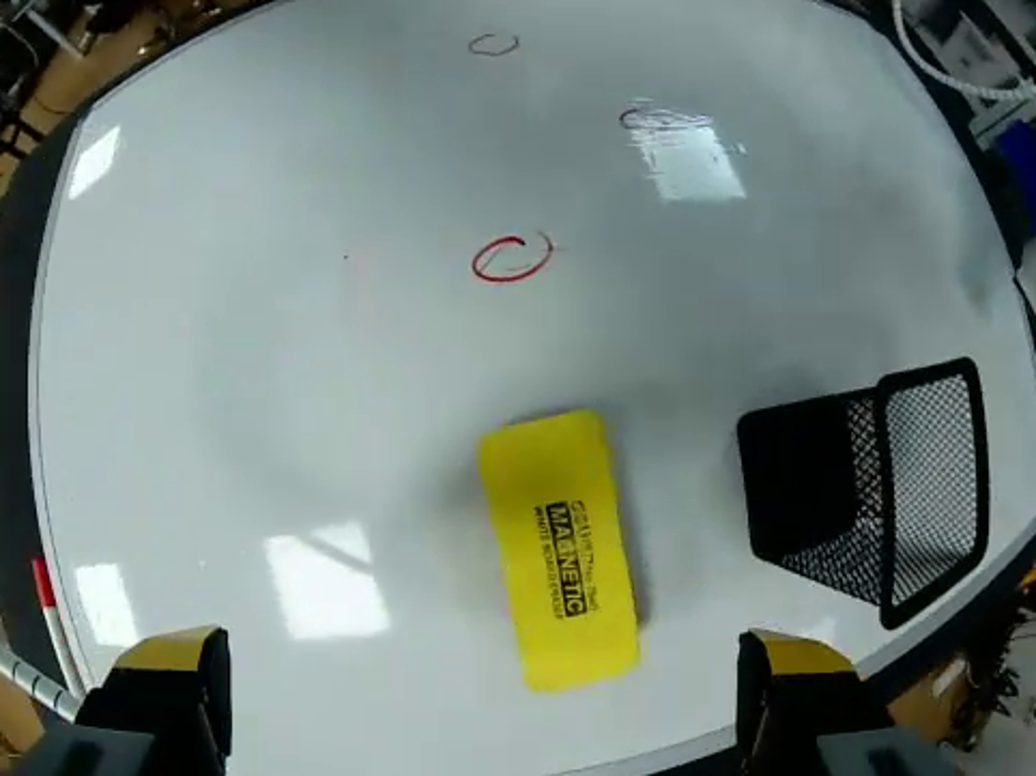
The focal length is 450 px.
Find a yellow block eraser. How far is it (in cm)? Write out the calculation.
Pixel: (547, 469)
Endpoints: (502, 564), (622, 539)
Span in pixels = √((622 − 502)² + (564 − 539)²) = 123 px
Physical span ≈ 4.7 cm
Depth = focal length × physical span ÷ span in pixels = 450 × 4.7 ÷ 123 = 17.2 cm
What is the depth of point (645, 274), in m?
0.194
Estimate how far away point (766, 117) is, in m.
0.193
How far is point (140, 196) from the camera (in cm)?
20.8
